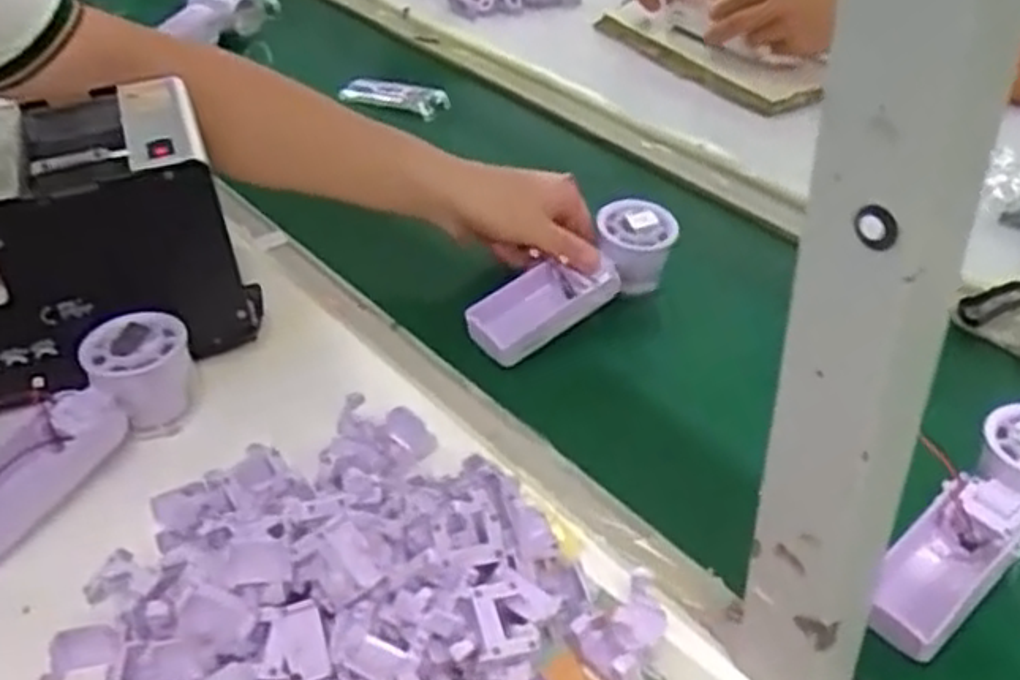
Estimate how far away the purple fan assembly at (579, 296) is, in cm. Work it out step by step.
Opposite edges: (486, 355), (672, 215)
Real size ≈ 16.6 cm
Size in pixels = √((672 − 486)² + (355 − 215)²) = 233 px
Focal length ≈ 1000 px
Distance from the camera = focal length × real size / size in pixels = 1000 × 16.6 / 233 = 71.2 cm
